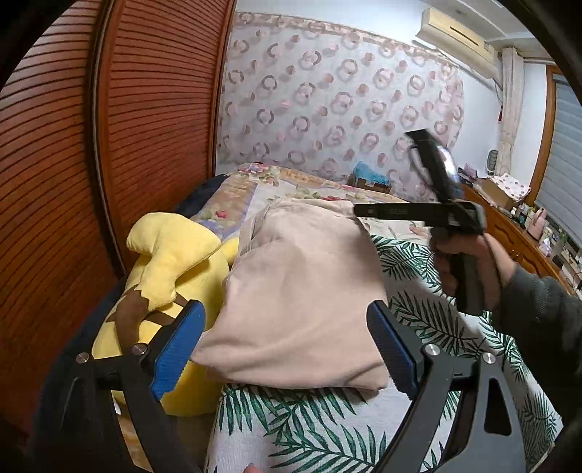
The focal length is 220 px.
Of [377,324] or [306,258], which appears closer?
[377,324]

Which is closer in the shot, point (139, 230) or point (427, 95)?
point (139, 230)

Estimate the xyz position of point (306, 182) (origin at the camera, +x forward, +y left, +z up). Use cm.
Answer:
(120.6, -11.7, 34.3)

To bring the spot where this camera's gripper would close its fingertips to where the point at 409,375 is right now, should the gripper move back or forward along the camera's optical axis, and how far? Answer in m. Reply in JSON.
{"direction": "back", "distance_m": 0.069}

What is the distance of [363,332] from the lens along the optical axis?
0.162 m

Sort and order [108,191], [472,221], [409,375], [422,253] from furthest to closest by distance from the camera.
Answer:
[108,191], [422,253], [472,221], [409,375]

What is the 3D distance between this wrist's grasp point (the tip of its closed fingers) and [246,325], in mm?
44

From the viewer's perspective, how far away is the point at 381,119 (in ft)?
5.137

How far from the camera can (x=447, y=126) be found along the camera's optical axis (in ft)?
4.718

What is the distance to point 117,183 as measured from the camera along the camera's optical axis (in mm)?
475

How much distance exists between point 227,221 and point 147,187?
30.0 cm

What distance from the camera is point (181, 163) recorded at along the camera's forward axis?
793mm

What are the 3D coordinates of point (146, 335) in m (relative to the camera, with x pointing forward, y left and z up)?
(0.225, 0.172, -0.112)

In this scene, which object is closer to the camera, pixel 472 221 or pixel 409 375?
pixel 409 375

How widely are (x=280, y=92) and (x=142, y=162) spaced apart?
1.484 metres

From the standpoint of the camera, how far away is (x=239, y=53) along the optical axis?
54.67 inches

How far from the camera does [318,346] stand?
0.147m

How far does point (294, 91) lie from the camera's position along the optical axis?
1.554 meters

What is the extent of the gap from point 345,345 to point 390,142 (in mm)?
1990

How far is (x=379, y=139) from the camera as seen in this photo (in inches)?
65.38

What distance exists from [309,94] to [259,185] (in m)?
1.122

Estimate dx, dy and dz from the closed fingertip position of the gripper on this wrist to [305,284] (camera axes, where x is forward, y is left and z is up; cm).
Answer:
(5.8, -1.7, 0.1)

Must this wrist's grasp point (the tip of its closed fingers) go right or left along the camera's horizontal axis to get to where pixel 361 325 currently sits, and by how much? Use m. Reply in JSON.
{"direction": "right", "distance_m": 0.061}

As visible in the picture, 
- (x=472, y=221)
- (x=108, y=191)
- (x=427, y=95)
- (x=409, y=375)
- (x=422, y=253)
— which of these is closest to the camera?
(x=409, y=375)

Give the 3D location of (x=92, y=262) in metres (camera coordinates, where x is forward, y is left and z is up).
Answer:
(0.442, 0.518, -0.046)

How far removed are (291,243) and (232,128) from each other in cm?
194.3

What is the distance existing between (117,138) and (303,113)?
158.7cm
